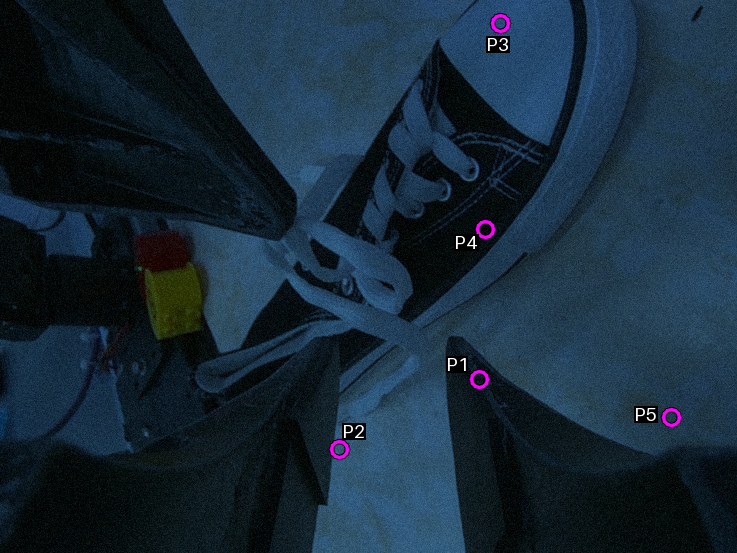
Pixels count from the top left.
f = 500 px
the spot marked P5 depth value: 0.163 m
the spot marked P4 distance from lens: 0.190 m
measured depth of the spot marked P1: 0.105 m
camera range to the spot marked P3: 0.177 m
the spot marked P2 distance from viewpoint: 0.277 m
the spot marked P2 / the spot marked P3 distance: 0.222 m
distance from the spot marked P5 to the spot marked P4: 0.093 m
